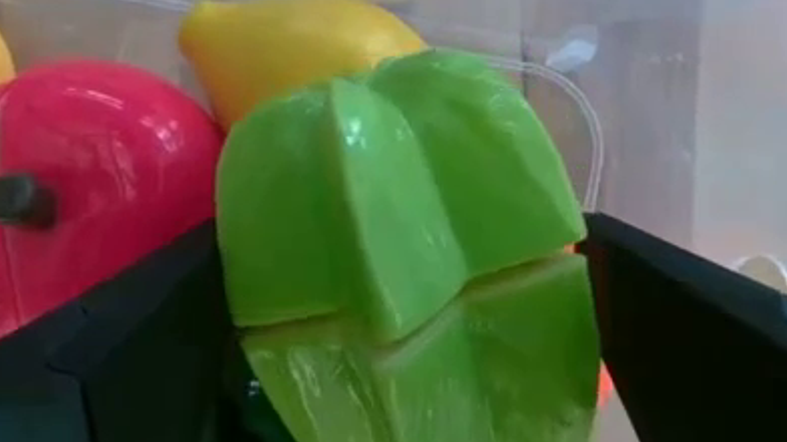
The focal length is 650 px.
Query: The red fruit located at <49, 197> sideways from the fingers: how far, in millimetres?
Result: left: 58
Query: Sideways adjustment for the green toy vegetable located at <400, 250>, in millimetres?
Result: left: 4
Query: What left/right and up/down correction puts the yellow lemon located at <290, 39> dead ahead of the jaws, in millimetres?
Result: left: 21, then up: 30
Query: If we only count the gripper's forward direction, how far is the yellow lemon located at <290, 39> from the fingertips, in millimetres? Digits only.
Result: 20
